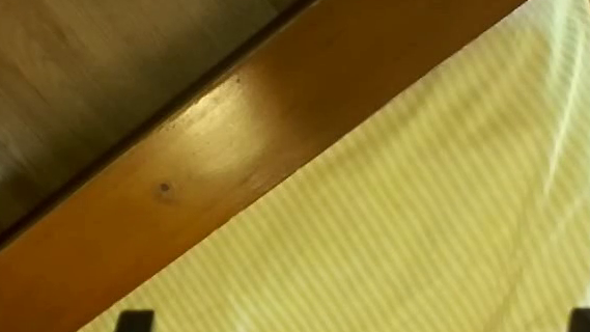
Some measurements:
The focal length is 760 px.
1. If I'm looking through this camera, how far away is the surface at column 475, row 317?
555 mm or so.
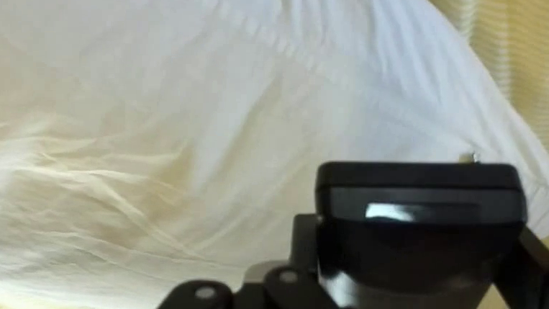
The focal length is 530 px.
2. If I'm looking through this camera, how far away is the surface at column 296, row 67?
321 mm or so.
